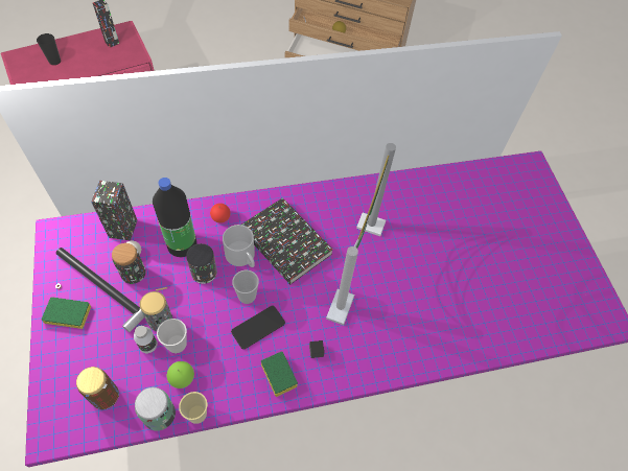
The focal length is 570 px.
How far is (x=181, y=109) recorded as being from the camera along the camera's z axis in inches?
68.29

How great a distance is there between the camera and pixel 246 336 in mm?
1573

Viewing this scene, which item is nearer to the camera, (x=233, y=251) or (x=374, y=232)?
(x=233, y=251)

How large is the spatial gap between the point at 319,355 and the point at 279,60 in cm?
85.1

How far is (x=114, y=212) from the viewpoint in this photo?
62.68 inches

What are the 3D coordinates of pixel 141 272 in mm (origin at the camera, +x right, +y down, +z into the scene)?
(-484, 102, 1624)

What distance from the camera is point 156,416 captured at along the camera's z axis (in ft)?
4.427

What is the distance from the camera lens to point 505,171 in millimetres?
1932

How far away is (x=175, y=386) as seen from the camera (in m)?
1.467

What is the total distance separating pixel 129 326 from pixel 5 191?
1408 mm

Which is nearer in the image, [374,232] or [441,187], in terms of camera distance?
[374,232]

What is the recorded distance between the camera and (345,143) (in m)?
2.035

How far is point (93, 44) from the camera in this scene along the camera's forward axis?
2.430 meters

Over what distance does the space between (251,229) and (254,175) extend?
0.410 m

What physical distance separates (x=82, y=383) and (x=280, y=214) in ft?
2.378

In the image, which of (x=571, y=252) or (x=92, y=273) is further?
(x=571, y=252)

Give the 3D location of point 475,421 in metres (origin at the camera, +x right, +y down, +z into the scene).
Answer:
(0.610, 0.700, 2.147)
